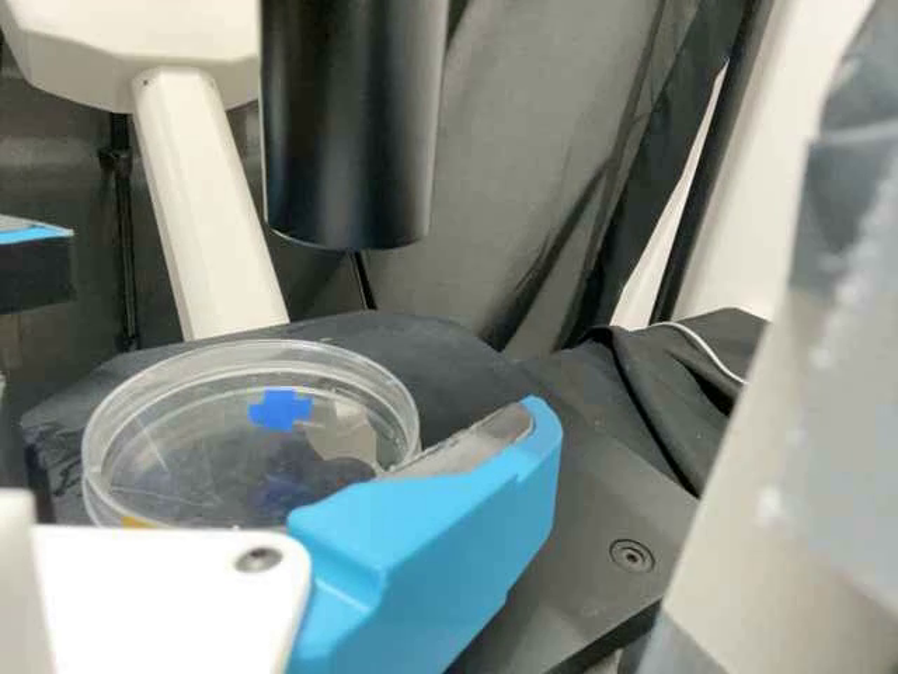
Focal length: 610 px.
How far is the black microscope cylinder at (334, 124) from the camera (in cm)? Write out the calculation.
Real size ~ 4.3 cm
Edges: (262, 123), (436, 126)
Apparent size = sqrt((436 - 262)**2 + (126 - 123)**2) = 174 px
Distance = focal length * real size / apparent size = 610 * 4.3 / 174 = 15.1 cm
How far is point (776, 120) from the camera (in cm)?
71.4
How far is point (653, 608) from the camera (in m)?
0.16
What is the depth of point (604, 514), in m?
0.19
